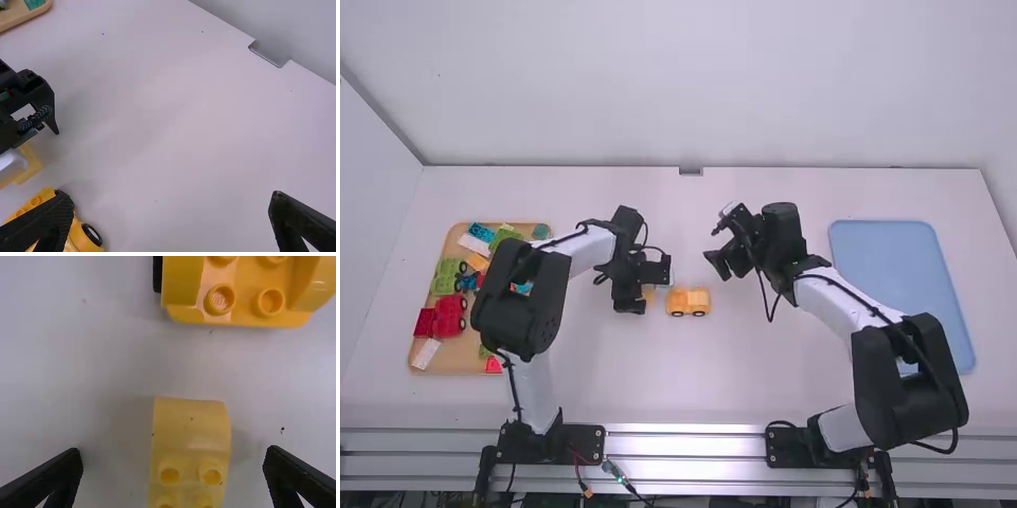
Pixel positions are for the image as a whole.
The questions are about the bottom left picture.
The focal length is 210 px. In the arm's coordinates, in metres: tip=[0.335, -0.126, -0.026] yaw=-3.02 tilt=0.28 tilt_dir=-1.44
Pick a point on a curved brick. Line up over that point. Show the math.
Curved brick: pixel (192, 424)
Spot straight below the gripper: (173, 458)
Gap right in the picture ~ 0.008 m
Gap up in the picture ~ 0.021 m
Picture right, in the arm's axes = (cos(yaw), sin(yaw)) = (cos(-3.02), sin(-3.02)) = (-0.993, -0.121)
Picture up, in the arm's axes = (-sin(yaw), cos(yaw)) = (0.121, -0.993)
Move = gap right * picture right + gap up * picture up = 0.008 * (-0.993, -0.121) + 0.021 * (0.121, -0.993) = (-0.005, -0.022) m
Goal = tip + move = (0.335, -0.126) + (-0.005, -0.022) = (0.330, -0.148) m
Length of the move = sqrt((-0.005)**2 + (-0.022)**2) = 0.023 m
Lined up to begin with (within 0.02 m)? 0.023 >= 0.02, so no
